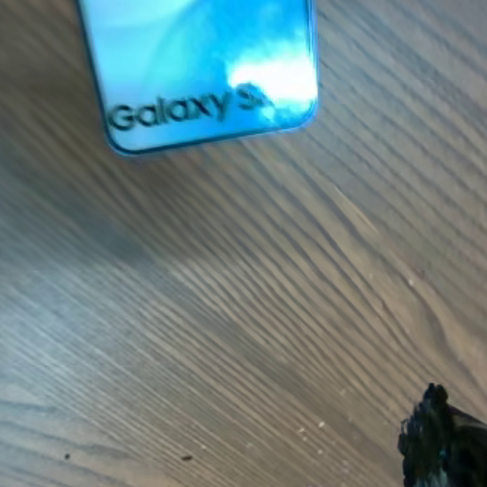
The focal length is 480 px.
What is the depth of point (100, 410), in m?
0.23
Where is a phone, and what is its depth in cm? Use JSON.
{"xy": [202, 49], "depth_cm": 16.0}
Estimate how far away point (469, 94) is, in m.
0.18
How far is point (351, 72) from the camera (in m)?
0.17
